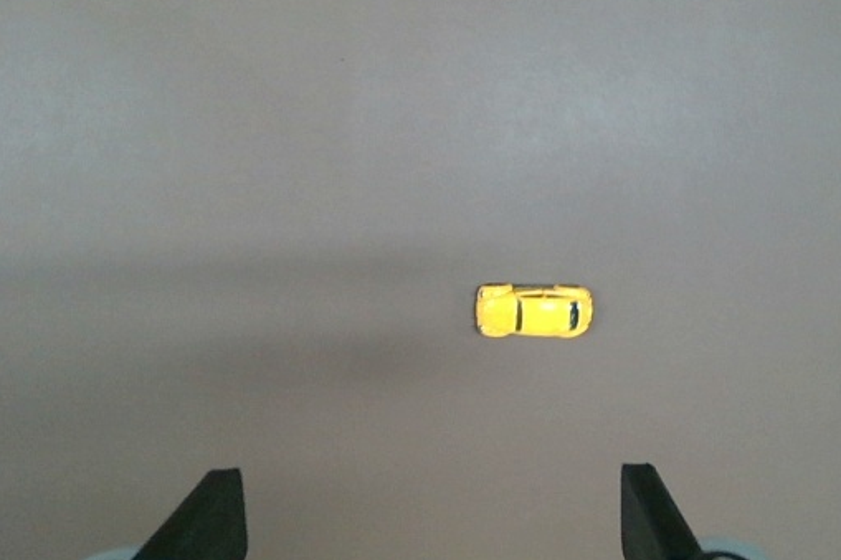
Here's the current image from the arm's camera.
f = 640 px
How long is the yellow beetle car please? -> My estimate is 10.5 centimeters.
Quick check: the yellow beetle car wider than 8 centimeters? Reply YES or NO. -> NO
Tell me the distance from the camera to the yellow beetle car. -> It's roughly 57.6 centimeters from the lens.
